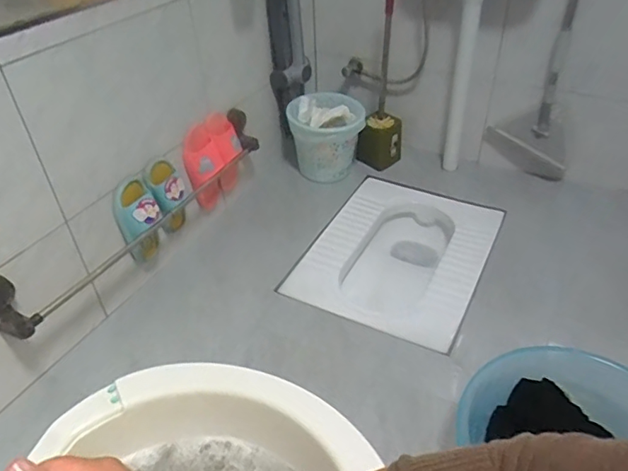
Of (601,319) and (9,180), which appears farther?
(601,319)

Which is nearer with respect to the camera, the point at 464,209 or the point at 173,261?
the point at 173,261

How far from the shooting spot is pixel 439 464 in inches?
12.59

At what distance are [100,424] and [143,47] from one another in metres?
0.751

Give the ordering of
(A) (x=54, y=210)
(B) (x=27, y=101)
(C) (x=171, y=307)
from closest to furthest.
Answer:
(B) (x=27, y=101) → (A) (x=54, y=210) → (C) (x=171, y=307)

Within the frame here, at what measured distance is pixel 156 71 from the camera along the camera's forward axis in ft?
3.704

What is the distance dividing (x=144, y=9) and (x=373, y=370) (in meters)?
0.881

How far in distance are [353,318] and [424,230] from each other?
496 millimetres

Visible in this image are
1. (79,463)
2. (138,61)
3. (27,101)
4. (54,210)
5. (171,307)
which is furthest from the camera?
(171,307)

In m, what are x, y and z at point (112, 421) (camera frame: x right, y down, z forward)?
(-0.294, 0.272, 0.752)

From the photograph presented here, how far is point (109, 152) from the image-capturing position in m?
1.055

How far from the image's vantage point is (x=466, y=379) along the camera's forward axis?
1.015 meters

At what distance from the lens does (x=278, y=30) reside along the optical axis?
58.08 inches

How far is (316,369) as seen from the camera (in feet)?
3.401

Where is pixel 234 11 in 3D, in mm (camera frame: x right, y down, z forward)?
(-201, -568, 1295)

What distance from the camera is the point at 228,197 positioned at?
4.766 ft

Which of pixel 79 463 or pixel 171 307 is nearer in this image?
pixel 79 463

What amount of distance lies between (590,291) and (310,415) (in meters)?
1.033

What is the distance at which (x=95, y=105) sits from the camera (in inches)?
39.54

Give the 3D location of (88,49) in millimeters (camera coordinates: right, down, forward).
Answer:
(-421, -349, 966)

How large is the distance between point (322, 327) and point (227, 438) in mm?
392

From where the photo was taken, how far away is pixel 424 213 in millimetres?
1517

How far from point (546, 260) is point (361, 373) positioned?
706 mm
